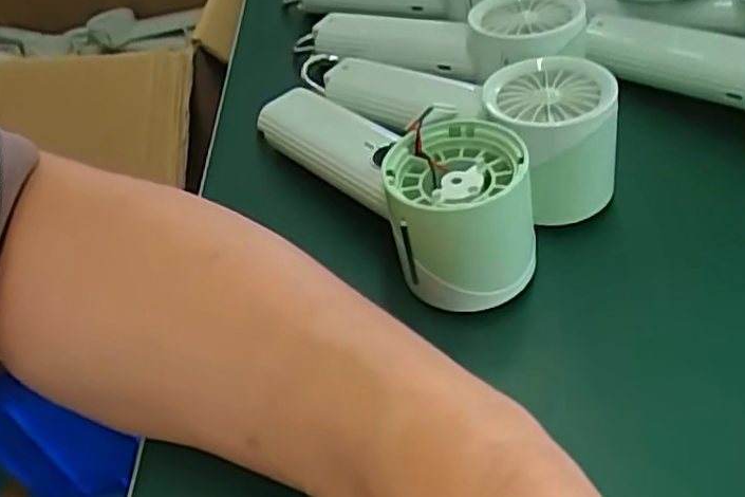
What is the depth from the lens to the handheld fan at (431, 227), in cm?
35.4
